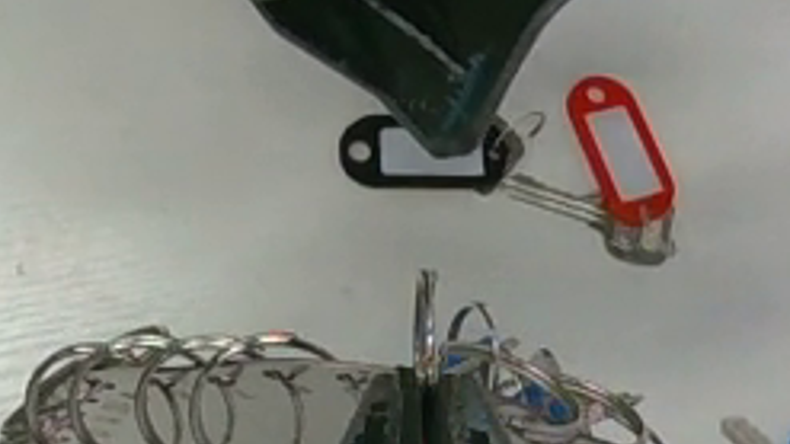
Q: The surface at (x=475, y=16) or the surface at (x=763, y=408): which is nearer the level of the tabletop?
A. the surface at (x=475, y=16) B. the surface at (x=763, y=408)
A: B. the surface at (x=763, y=408)
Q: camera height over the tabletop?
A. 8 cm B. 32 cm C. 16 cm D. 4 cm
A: B. 32 cm
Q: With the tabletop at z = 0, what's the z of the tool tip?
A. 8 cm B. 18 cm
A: B. 18 cm
